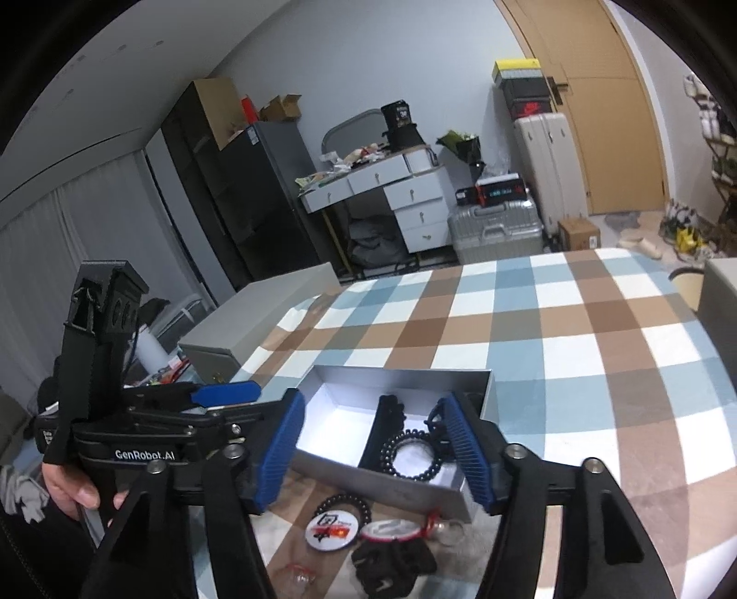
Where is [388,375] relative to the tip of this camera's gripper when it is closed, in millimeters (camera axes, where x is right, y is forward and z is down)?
(9, 115, 12)

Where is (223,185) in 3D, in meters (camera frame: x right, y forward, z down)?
(-1.362, 2.059, -1.196)

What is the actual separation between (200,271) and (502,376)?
342.6cm

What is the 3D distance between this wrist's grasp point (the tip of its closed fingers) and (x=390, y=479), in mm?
62

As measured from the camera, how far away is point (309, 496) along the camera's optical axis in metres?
0.220

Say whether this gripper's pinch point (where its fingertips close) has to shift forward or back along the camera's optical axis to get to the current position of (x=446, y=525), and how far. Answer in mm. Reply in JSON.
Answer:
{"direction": "forward", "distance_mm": 30}

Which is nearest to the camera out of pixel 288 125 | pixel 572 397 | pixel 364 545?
pixel 364 545

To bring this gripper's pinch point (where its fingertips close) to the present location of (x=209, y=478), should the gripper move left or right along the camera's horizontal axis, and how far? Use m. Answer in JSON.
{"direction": "left", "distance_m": 0.045}

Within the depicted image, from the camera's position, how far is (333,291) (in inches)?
25.38

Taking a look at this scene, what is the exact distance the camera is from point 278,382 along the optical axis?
41.0cm

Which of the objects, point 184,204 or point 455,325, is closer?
point 455,325

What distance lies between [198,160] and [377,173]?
1.846 metres

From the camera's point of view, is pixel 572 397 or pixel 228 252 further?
pixel 228 252

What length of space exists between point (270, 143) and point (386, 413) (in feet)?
7.041

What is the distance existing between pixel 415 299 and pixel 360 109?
198.6cm

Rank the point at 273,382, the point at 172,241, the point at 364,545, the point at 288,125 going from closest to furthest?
1. the point at 364,545
2. the point at 273,382
3. the point at 288,125
4. the point at 172,241

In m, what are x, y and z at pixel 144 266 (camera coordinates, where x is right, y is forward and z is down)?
(-2.690, 2.440, -0.629)

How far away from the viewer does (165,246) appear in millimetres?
2617

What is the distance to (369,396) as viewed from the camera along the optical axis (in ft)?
0.903

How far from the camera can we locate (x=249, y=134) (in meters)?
1.604

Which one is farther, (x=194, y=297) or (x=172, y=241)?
(x=172, y=241)

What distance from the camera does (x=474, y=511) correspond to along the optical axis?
5.98 inches

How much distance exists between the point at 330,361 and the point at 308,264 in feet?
6.163

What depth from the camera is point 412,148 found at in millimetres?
1427

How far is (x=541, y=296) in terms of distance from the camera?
34.1 centimetres

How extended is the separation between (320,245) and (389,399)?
6.561 feet

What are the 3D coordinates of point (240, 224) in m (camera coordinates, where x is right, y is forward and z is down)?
(-1.219, 2.239, -0.862)
